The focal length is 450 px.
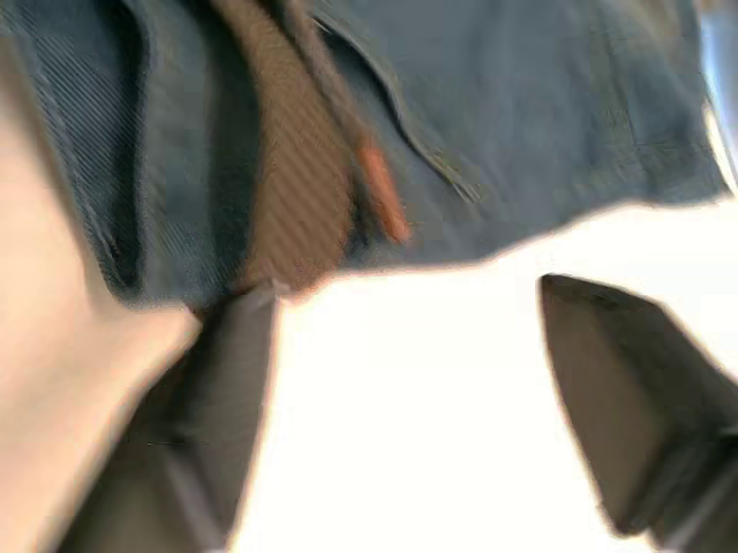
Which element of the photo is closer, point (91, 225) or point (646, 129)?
point (91, 225)

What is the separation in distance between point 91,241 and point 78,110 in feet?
0.096

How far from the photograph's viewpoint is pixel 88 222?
0.098 meters

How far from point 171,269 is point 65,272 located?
0.069 feet

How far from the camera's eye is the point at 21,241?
91mm

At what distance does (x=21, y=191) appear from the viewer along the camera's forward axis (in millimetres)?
92

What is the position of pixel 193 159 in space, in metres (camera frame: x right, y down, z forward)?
(-0.043, -0.028, 0.109)

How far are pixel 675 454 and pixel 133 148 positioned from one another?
0.117m

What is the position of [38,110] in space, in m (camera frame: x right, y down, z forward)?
(-0.071, -0.035, 0.095)

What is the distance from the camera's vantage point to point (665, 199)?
0.266 m

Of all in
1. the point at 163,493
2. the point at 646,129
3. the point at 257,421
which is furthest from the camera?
the point at 646,129

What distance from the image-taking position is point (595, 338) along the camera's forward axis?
0.074m

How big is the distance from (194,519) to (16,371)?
0.054 m

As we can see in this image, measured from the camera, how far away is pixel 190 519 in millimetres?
62

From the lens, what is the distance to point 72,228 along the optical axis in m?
0.097

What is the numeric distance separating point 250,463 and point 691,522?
6.9cm

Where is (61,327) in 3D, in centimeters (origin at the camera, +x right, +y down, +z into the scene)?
(-6.5, 1.1, 9.4)

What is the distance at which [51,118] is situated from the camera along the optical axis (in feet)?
0.315

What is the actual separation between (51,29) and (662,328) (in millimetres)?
134

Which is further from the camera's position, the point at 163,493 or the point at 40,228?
the point at 40,228

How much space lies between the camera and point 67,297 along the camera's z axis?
95 mm

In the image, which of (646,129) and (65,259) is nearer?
(65,259)

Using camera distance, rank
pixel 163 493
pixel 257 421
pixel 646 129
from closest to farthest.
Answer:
1. pixel 163 493
2. pixel 257 421
3. pixel 646 129
